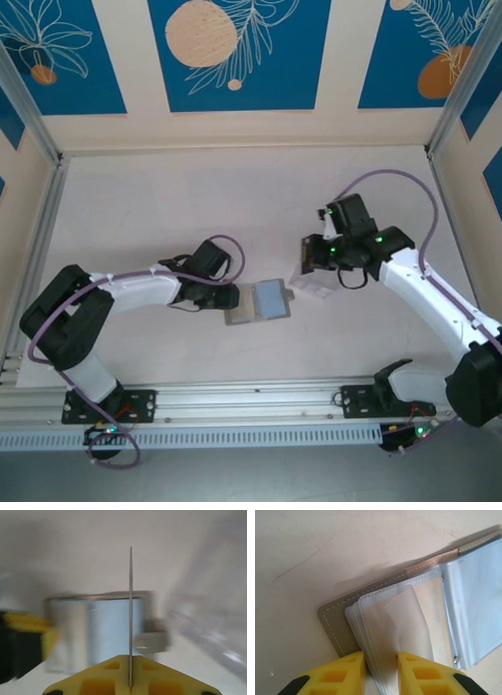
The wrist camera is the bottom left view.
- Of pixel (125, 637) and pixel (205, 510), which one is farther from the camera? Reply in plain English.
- That's pixel (125, 637).
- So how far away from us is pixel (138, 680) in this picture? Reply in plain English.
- I'd estimate 7.1 centimeters.
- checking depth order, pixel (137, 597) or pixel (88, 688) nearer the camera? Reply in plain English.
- Looks like pixel (88, 688).
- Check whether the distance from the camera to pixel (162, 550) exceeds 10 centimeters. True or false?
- true
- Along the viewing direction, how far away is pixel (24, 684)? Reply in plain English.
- It's about 34.8 centimeters away.
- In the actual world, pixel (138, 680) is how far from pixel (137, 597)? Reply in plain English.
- Straight line: 19.0 centimeters.
